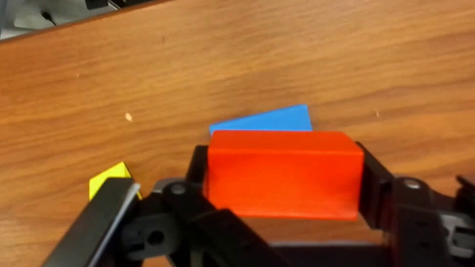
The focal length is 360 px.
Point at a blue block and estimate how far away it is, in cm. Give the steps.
Pixel: (287, 119)
Opposite edges: (225, 121), (309, 117)
Size in pixels = sqrt((309 - 225)**2 + (121 - 117)**2) = 84 px
True size ~ 5.3 cm
Distance from the camera = focal length * true size / size in pixels = 360 * 5.3 / 84 = 22.7 cm
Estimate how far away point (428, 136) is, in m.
0.233
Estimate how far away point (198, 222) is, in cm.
9.4
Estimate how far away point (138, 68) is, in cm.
26.2
